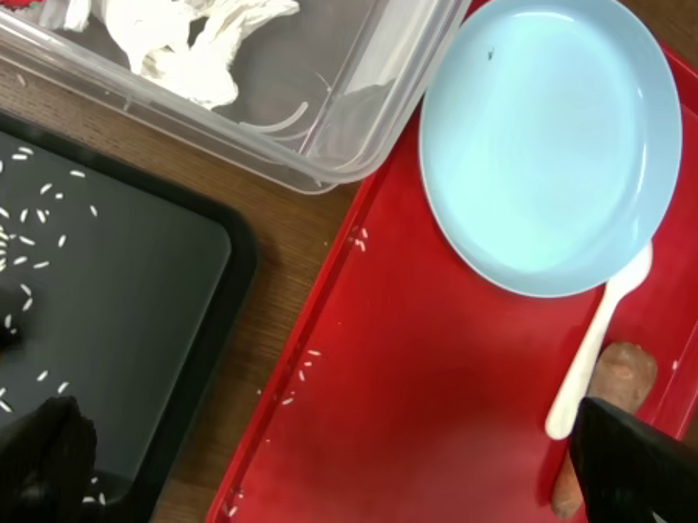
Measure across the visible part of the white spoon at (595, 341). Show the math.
Real span ~ 14.2 cm
Edges: (549, 437), (640, 250)
Span in the image = sqrt((640 - 549)**2 + (437 - 250)**2) = 208 px
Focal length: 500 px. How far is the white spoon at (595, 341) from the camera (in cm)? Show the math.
Depth = focal length * real span / span in the image = 500 * 14.2 / 208 = 34.1 cm
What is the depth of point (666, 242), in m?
0.354
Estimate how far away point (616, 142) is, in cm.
32.8
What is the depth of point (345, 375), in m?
0.298
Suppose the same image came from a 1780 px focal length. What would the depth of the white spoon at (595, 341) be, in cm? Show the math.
Depth = focal length * real span / span in the image = 1780 * 14.2 / 208 = 121.5 cm
